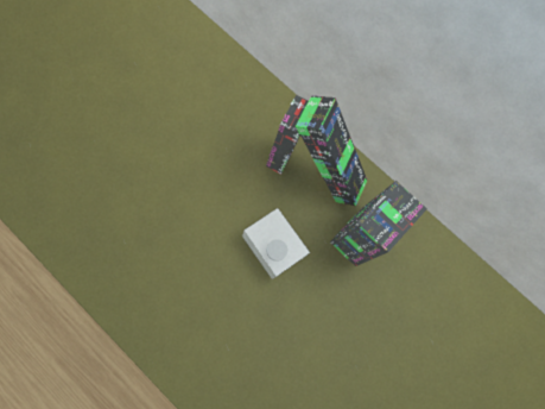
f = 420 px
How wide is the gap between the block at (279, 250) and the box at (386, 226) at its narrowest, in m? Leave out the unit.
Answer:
0.057
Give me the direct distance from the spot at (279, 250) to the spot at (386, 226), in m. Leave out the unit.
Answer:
0.175
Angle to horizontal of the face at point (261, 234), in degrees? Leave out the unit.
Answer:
0
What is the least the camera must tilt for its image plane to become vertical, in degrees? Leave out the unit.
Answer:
71
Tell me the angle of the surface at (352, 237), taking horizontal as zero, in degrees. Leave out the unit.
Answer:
90
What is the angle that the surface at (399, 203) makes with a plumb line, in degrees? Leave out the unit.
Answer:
90
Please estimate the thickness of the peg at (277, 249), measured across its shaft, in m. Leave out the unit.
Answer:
0.035
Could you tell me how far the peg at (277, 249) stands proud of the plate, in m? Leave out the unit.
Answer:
0.009
